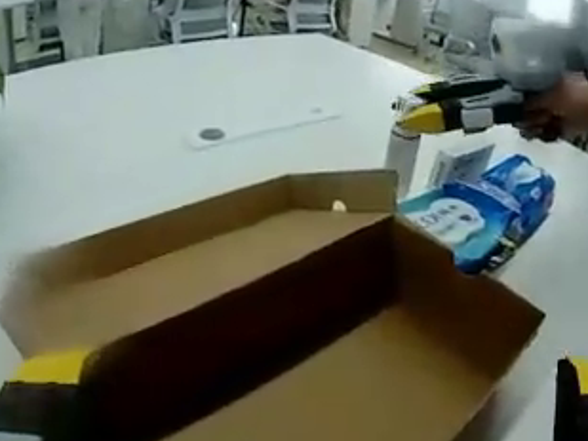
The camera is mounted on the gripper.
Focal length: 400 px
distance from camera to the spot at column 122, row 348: 0.21 m
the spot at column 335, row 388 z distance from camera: 0.29 m
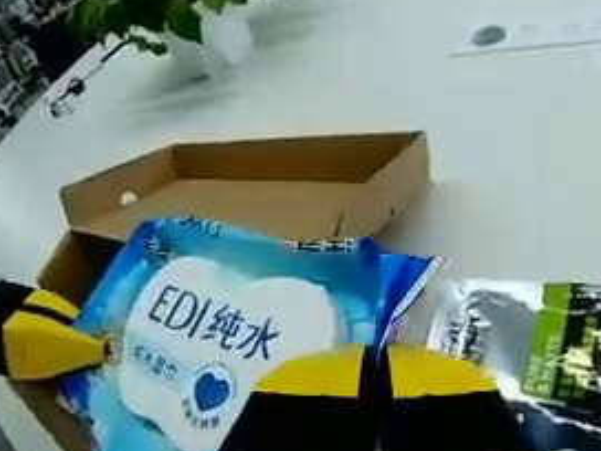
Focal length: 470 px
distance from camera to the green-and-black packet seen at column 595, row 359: 0.21 m
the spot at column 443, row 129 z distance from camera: 0.39 m
